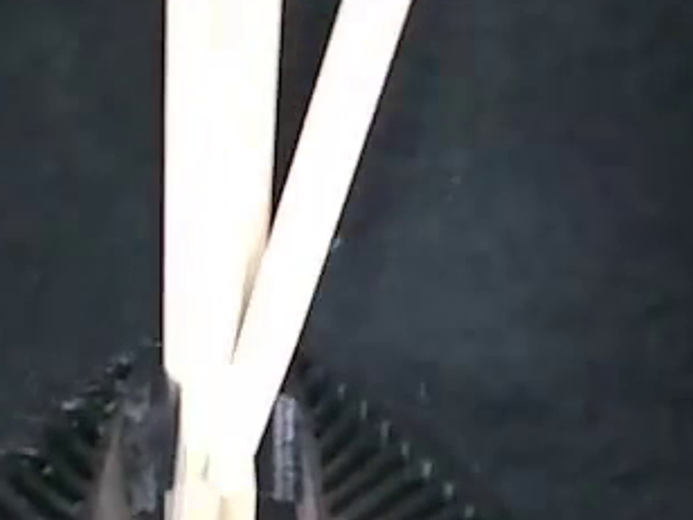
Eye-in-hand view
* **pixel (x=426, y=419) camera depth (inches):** 5.3
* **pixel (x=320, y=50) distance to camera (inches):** 4.2
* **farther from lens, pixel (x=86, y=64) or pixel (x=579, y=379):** pixel (x=579, y=379)
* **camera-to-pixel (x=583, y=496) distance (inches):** 5.5
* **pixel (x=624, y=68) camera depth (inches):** 4.5
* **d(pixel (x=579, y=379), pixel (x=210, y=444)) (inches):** 1.9
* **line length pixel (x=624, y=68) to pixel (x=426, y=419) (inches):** 2.0
